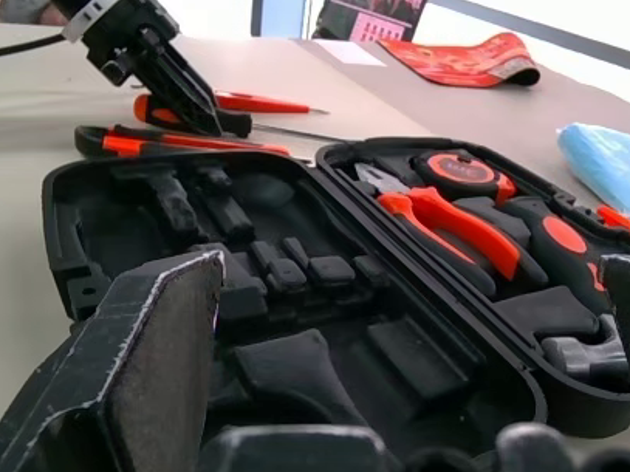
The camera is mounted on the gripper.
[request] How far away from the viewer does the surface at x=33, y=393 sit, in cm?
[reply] Roughly 6.3 cm.
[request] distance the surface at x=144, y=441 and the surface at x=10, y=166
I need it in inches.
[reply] Around 14.2 in.
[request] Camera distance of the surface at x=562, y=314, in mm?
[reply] 262 mm, roughly.
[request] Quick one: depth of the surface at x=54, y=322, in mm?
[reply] Looks like 264 mm.
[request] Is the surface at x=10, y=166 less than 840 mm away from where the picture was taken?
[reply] Yes
